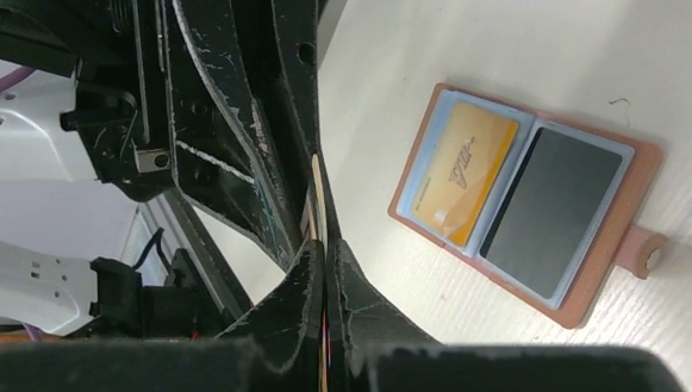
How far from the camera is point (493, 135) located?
0.33 metres

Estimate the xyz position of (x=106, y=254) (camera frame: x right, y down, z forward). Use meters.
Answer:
(-0.406, 0.099, 0.859)

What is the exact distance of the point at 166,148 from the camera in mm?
215

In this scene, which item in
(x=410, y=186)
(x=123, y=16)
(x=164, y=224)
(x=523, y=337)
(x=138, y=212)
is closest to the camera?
(x=123, y=16)

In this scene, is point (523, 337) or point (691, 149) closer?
point (691, 149)

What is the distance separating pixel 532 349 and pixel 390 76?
15.86 inches

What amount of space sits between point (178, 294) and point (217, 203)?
42.9cm

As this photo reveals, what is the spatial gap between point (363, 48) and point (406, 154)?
119mm

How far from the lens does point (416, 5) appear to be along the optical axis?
0.41m

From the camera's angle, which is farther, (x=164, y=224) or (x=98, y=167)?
(x=164, y=224)

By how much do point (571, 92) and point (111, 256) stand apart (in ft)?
2.60

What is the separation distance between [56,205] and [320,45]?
52.6 centimetres

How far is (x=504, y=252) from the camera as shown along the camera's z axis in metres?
0.31

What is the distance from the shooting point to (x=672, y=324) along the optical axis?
24.5cm

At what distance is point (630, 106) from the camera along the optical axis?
274 millimetres

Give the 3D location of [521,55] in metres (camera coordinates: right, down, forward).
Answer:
(0.111, -0.090, 0.330)

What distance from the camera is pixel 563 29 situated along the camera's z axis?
31.0 centimetres

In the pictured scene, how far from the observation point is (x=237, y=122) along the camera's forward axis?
0.584ft

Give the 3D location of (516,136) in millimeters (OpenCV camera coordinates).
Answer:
(104, -36, 316)

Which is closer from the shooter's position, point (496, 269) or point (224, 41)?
point (224, 41)

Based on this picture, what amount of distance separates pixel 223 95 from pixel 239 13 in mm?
40

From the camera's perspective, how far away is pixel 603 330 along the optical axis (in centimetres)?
26.8

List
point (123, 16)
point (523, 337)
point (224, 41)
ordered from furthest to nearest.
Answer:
point (523, 337), point (123, 16), point (224, 41)
